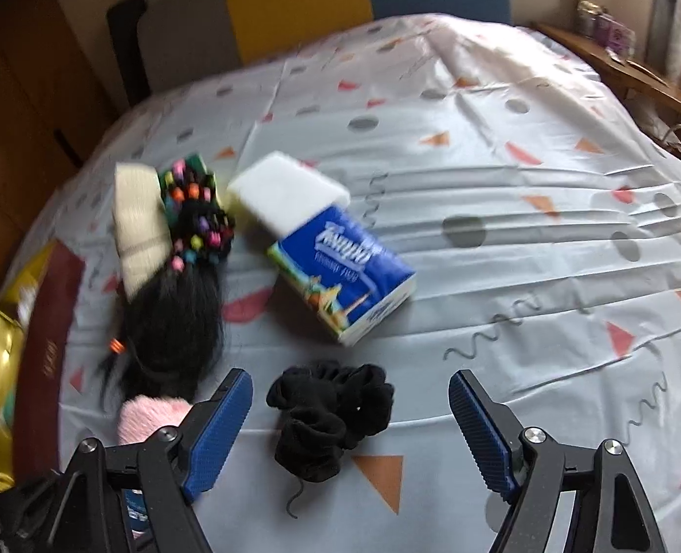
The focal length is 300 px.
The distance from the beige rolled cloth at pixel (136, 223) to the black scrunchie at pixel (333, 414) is 17.7 cm.
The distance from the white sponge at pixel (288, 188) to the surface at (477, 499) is 22.8 cm.
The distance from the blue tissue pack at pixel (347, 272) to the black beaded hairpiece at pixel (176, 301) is 10.2 cm.
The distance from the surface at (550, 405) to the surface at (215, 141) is 42.0 cm.
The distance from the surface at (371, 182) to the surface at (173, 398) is 20.5 cm.
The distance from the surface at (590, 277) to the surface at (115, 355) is 30.7 cm.
